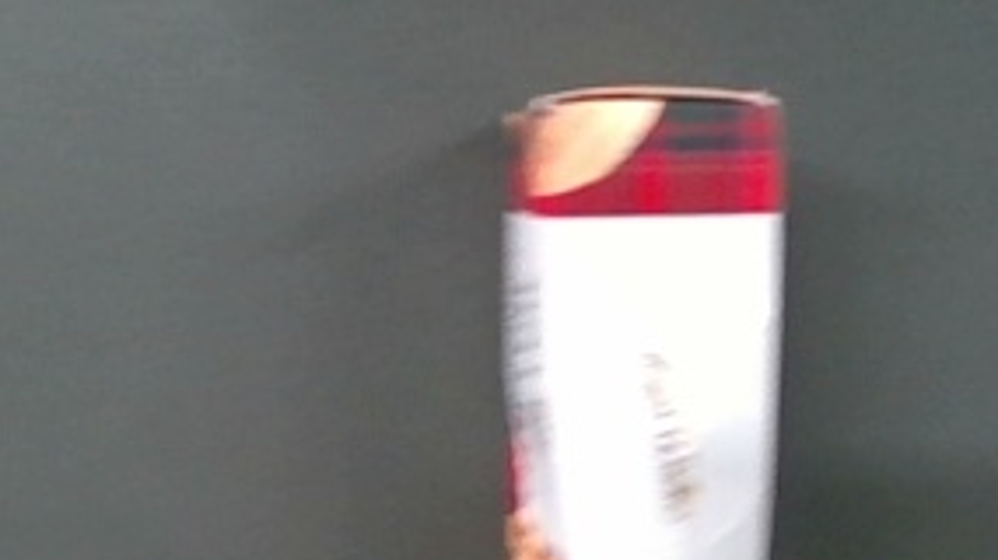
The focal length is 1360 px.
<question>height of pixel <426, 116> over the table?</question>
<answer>It's 0.0cm up.</answer>
